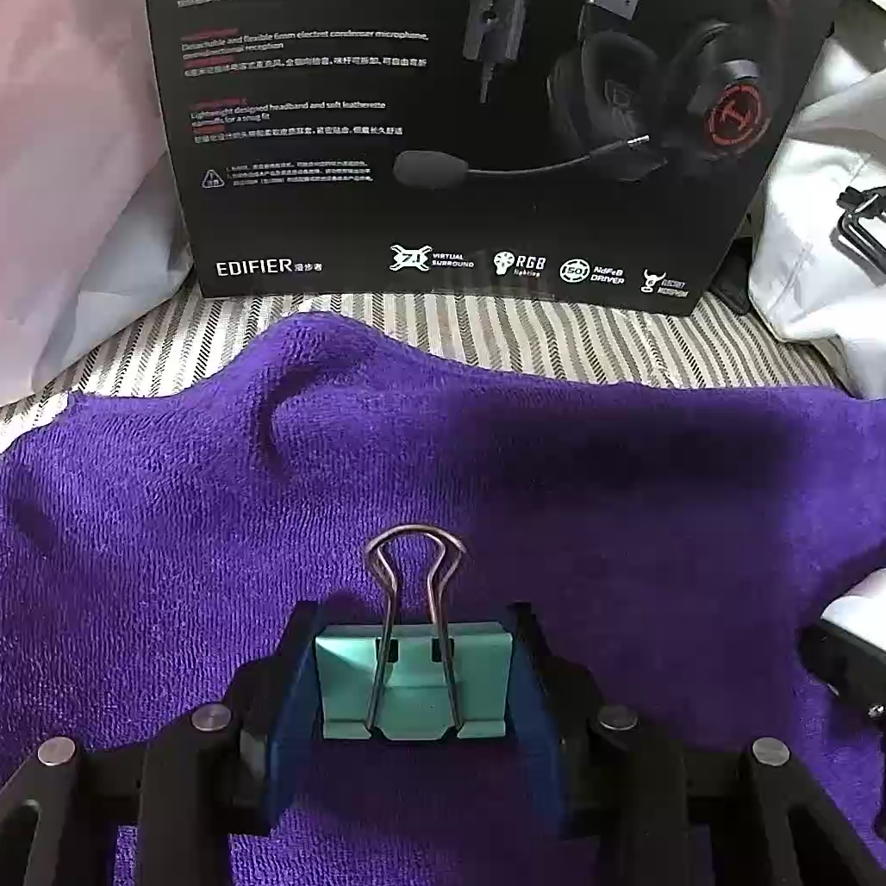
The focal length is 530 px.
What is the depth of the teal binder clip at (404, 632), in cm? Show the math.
Real size ≈ 3.9 cm
Opposite edges: (320, 632), (508, 632)
Size in the image = 508 - 320 = 188 px
Depth = focal length × real size / size in the image = 530 × 3.9 / 188 = 11.0 cm
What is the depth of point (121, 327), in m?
0.172
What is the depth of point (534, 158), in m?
0.143
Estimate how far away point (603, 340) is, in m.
0.192
